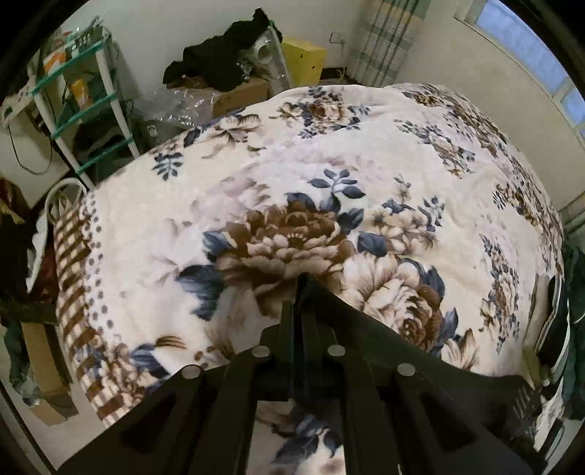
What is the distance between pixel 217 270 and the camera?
234 millimetres

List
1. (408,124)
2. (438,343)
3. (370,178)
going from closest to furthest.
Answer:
(438,343) → (370,178) → (408,124)

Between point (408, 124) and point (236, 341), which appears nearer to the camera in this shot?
point (236, 341)

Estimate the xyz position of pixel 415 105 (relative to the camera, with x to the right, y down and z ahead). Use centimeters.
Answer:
(37.9, -45.0, 53.6)

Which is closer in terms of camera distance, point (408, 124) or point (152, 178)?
point (152, 178)

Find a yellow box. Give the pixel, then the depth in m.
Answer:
(304,60), 0.844 m

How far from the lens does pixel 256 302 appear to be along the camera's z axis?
0.228 m

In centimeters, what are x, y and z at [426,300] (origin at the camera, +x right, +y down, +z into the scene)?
(17.9, 7.3, 26.7)

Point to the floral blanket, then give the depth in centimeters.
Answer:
(366, 154), 36.0 centimeters

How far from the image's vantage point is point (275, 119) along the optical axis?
1.264ft

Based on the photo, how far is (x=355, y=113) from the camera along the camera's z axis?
0.427 meters

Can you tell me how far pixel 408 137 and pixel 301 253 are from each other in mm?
389

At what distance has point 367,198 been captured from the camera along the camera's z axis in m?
0.312

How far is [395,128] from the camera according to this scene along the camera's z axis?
42.5 cm

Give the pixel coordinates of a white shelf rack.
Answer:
(91, 110)

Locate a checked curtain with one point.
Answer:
(388, 40)

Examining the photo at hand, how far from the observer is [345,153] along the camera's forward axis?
350mm

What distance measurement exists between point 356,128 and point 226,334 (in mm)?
426

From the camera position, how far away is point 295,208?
11.21 inches

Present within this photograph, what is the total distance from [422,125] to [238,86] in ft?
2.380

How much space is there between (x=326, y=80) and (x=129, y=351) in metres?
1.860
